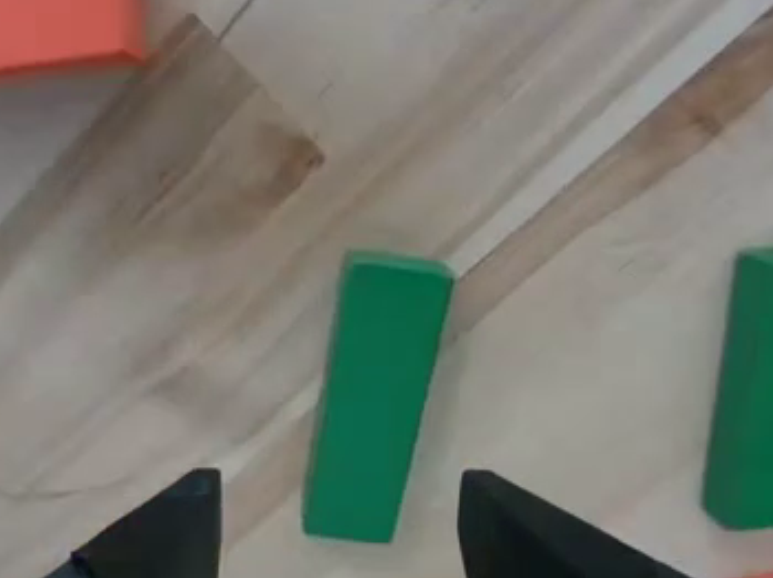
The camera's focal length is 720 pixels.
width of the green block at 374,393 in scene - 1.0 inches
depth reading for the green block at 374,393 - 7.1 inches
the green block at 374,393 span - 3.1 inches
